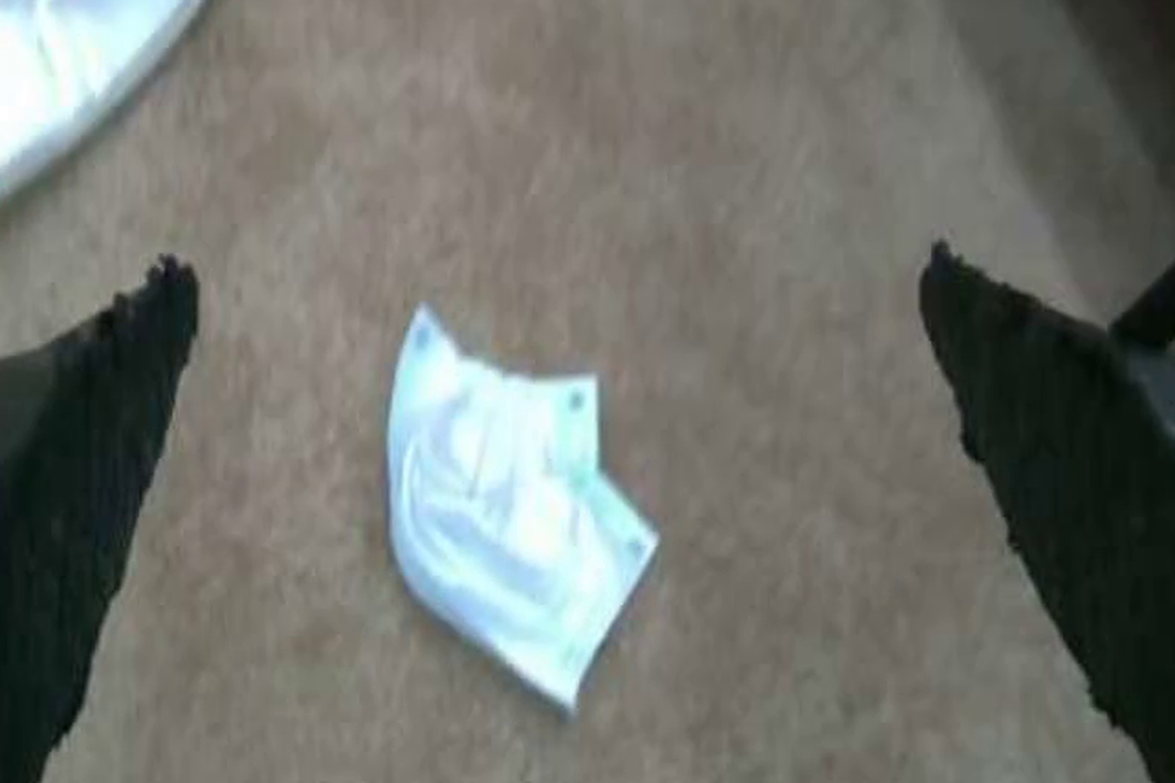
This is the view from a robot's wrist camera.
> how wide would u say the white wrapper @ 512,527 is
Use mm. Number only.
110
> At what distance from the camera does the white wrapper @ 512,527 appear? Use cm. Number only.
35.5
